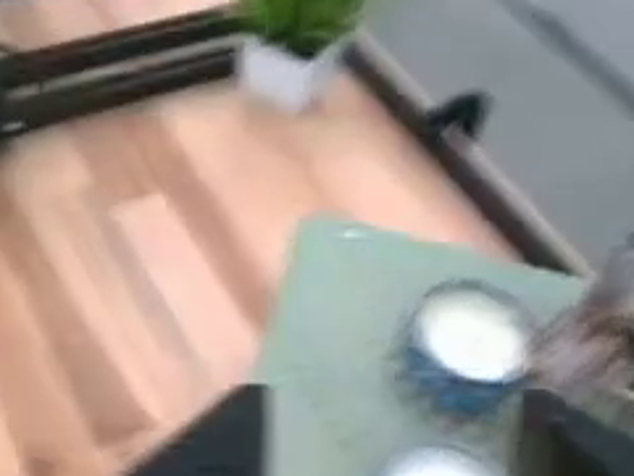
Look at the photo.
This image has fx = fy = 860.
the point at (251, 93) distance from viewpoint (centimetres) ... 76.6
the point at (161, 361) z-depth (centimetres) ... 57.3
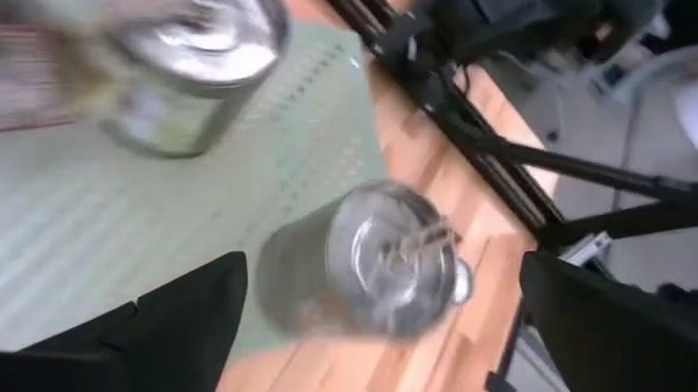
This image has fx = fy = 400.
the point at (616, 112) distance from viewpoint (centimetres) ... 265.2
the point at (625, 319) z-depth (centimetres) ... 7.1
